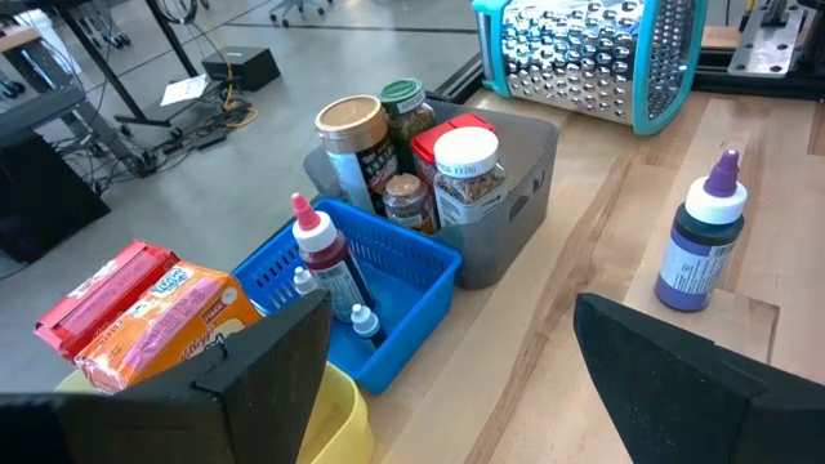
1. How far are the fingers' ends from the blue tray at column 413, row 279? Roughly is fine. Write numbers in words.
Twenty-four centimetres
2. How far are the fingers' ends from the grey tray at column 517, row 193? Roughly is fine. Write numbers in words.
Twenty-two centimetres
